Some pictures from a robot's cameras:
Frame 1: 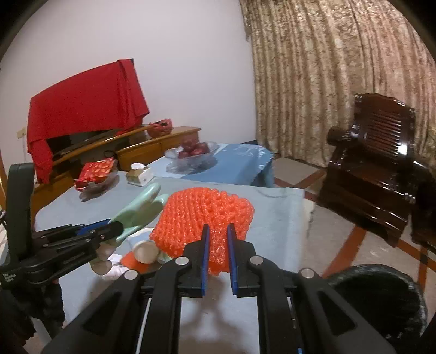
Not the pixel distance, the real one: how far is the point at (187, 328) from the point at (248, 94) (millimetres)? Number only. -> 2670
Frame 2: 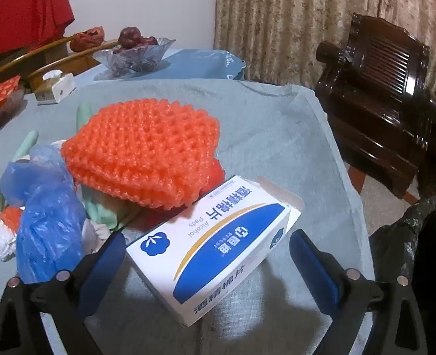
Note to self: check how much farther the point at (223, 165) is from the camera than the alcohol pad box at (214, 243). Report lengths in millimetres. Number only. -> 102
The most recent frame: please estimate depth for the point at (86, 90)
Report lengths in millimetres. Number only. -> 415
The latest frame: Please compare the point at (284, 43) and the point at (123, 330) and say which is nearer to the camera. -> point at (123, 330)
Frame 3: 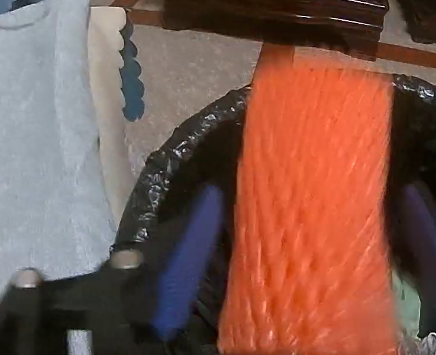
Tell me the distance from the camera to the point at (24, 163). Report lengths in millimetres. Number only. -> 272
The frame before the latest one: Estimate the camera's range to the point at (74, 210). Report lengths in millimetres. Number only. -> 104
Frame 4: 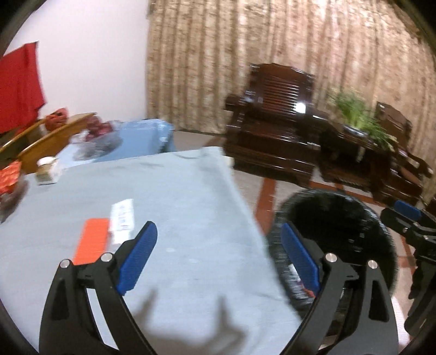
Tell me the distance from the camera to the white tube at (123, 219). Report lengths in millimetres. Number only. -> 292
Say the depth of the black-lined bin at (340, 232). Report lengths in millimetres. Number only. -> 354
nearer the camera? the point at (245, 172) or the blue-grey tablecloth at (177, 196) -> blue-grey tablecloth at (177, 196)
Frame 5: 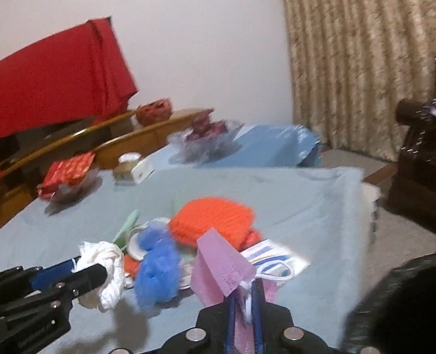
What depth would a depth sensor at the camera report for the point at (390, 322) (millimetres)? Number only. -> 188
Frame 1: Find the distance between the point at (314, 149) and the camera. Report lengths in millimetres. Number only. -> 1860
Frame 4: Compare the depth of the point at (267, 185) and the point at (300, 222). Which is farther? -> point at (267, 185)
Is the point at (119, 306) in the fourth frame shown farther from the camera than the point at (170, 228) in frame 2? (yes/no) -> no
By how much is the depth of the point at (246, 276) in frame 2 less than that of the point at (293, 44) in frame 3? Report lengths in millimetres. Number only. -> 1095
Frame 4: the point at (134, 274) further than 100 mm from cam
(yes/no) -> no
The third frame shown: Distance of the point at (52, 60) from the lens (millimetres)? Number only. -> 309
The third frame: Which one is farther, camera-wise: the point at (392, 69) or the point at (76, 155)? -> point at (392, 69)
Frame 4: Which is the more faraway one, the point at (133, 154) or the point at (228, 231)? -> point at (133, 154)
